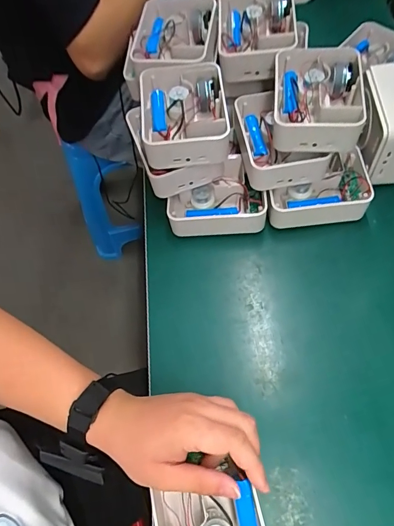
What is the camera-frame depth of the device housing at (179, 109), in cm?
46.7
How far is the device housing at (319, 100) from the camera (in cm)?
45.8
